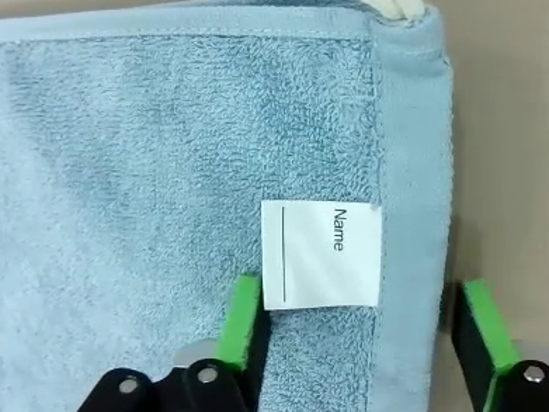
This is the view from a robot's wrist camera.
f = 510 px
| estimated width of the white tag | 3 centimetres. |
